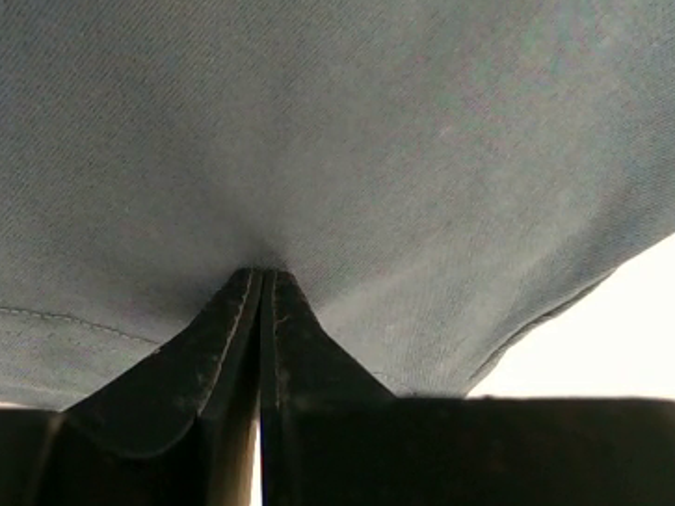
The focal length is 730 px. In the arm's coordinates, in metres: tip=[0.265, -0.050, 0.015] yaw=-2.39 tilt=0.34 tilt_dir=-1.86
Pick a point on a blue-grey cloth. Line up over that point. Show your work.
Blue-grey cloth: at (84, 30)
Spot straight below the gripper: (262, 284)
Gap right in the image ≈ -0.025 m
Gap up in the image ≈ 0.061 m
Image right, in the arm's axes = (cos(yaw), sin(yaw)) = (cos(-2.39), sin(-2.39)) = (-0.731, -0.683)
Image up, in the arm's axes = (-sin(yaw), cos(yaw)) = (0.683, -0.731)
Move = gap right × image right + gap up × image up = -0.025 × (-0.731, -0.683) + 0.061 × (0.683, -0.731) = (0.060, -0.028) m
Goal = tip + move = (0.265, -0.050) + (0.060, -0.028) = (0.325, -0.078) m
Distance to move = √(0.060² + (-0.028)²) = 0.066 m
Lined up before moving (within 0.02 m)? 0.066 ≥ 0.02, so no
